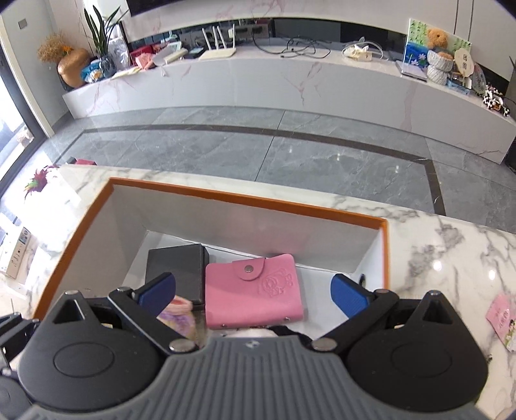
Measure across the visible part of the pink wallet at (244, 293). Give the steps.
Real size ≈ 10.0 cm
Endpoints: (205, 298), (299, 287)
Apparent size = √((299 − 205)² + (298 − 287)²) = 95 px
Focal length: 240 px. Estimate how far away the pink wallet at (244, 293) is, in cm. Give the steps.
Distance = focal length × real size ÷ apparent size = 240 × 10.0 ÷ 95 = 25.3 cm
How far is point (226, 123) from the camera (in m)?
1.20
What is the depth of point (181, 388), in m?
0.04
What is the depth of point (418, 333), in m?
0.05
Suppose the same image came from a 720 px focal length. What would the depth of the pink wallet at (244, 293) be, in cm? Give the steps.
Distance = focal length × real size ÷ apparent size = 720 × 10.0 ÷ 95 = 75.8 cm
